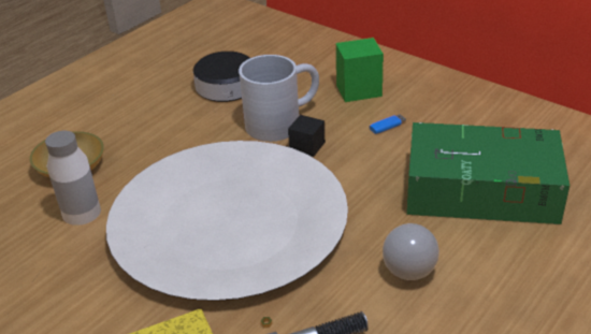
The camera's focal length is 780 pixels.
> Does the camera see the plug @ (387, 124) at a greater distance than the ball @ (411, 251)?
Yep.
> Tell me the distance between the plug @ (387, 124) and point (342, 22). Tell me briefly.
About 45.0 centimetres.
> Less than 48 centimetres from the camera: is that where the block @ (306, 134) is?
Nope.
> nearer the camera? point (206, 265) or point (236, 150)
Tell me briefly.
Point (206, 265) is the nearer one.
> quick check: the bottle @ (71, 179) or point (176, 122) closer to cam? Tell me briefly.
Looks like the bottle @ (71, 179).
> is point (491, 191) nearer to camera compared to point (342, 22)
Yep.
